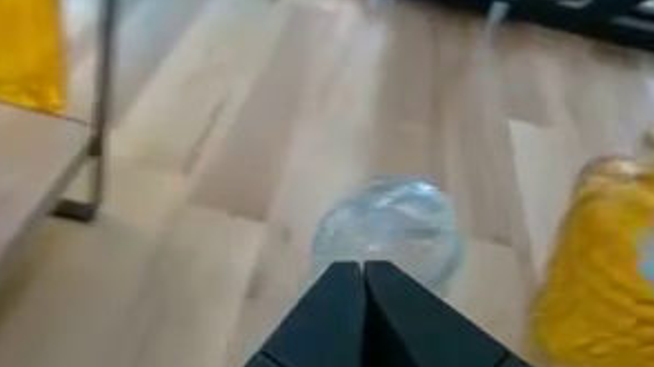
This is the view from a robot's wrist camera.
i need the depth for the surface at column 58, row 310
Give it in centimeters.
27.1 centimeters
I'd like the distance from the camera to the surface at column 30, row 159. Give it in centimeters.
26.8 centimeters
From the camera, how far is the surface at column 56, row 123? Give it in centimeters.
29.0 centimeters
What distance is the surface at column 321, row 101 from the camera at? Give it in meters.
0.451 meters
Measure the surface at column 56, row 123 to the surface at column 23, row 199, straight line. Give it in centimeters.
5.0 centimeters
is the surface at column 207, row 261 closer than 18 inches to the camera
yes
